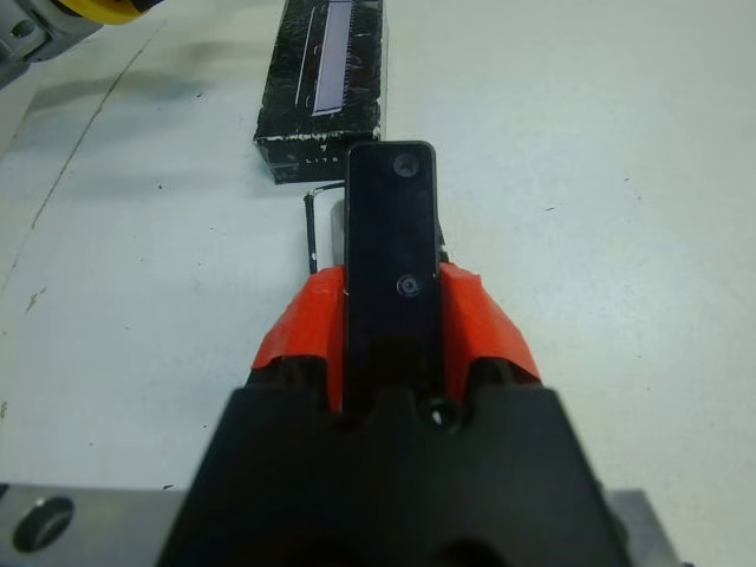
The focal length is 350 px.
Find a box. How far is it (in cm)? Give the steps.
Position in the image: (324, 99)
Opposite edges: (265, 90), (384, 92)
Size in the image = sqrt((384 - 265)^2 + (92 - 90)^2) = 119 px
Real size: about 5.4 cm
Depth = focal length * real size / size in the image = 350 * 5.4 / 119 = 15.9 cm
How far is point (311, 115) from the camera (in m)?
0.151
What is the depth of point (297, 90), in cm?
15.7
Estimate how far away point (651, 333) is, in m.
0.128
